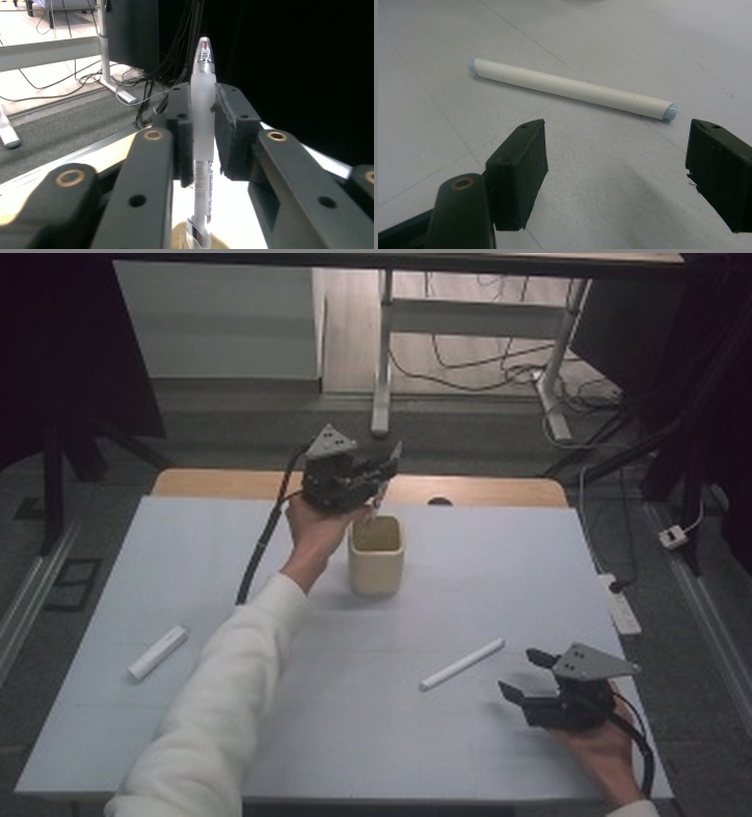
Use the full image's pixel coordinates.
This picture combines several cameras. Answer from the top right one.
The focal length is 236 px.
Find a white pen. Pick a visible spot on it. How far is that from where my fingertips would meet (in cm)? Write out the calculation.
Where the fingertips would meet: at (614, 136), depth: about 11.2 cm
White pen: at (573, 89), depth: about 15.9 cm
Forward = object depth - fingertip depth = 15.9 - 11.2 = 4.7 cm
Right of the fingertips: about -2.4 cm
Down from the fingertips: about -2.9 cm
Total distance = sqrt(forward^2 + right^2 + down^2) = sqrt(4.7^2 + (-2.4)^2 + (-2.9)^2) = 6.0 cm
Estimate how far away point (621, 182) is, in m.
0.129
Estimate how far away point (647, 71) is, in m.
0.189
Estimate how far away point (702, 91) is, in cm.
17.9
